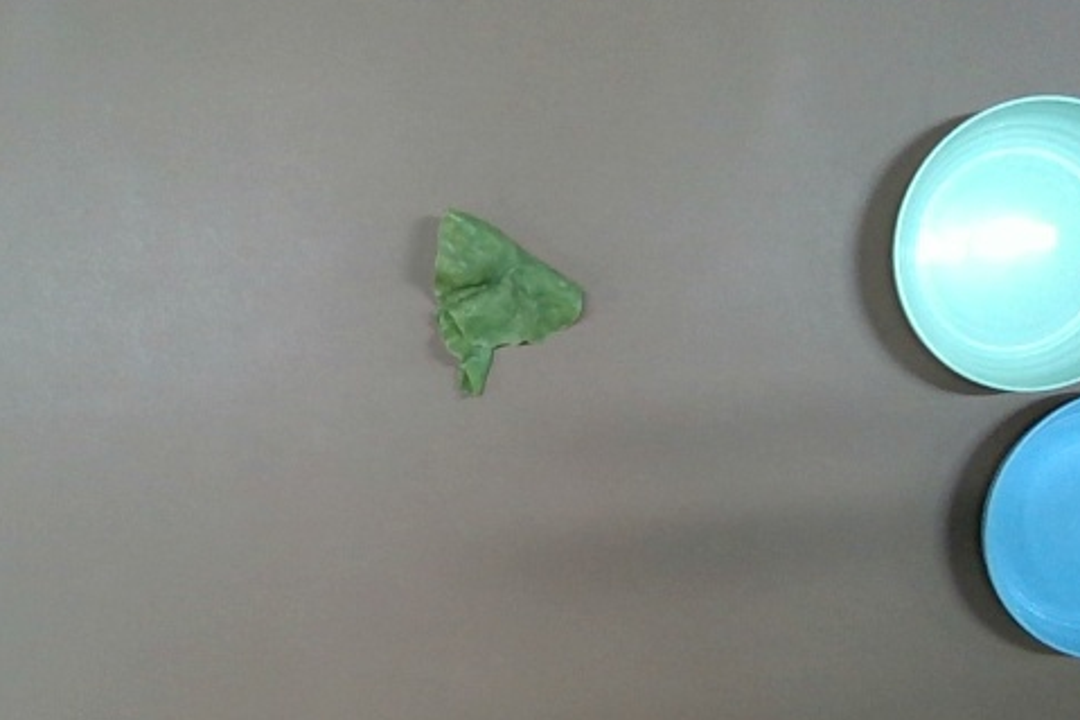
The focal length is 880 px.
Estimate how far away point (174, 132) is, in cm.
59.8
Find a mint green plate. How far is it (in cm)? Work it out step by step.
Pixel: (1022, 233)
Edges: (1021, 100), (1021, 389)
Size in pixels = 389 - 100 = 289 px
True size ≈ 19.5 cm
Depth = focal length · true size / size in pixels = 880 · 19.5 / 289 = 59.4 cm
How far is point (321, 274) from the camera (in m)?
0.610
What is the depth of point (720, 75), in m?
0.600
